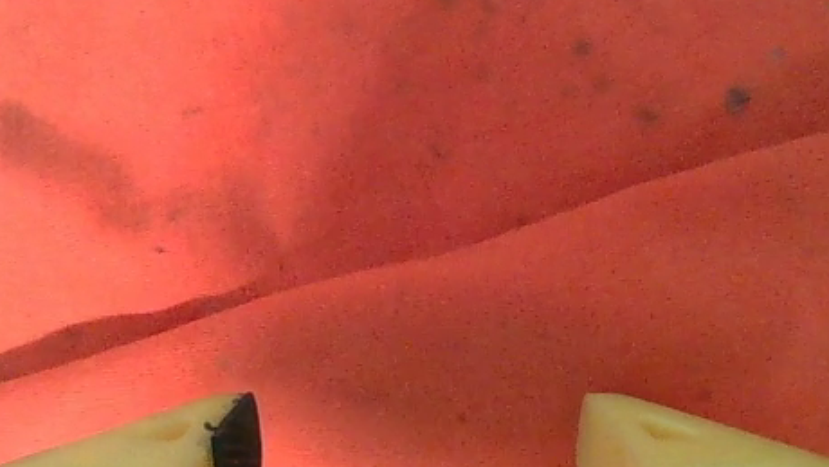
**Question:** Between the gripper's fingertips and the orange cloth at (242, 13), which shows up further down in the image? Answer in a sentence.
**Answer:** In the image, the gripper's fingertips appear further down.

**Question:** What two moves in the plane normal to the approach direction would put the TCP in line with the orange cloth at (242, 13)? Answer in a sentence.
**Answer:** The horizontal and vertical correction to target the orange cloth is 1.2 inches to the left and 1.7 inches up.

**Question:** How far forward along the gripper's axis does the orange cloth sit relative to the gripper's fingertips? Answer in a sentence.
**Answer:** The approach-axis offset between the TCP and the orange cloth is 2.0 inches.

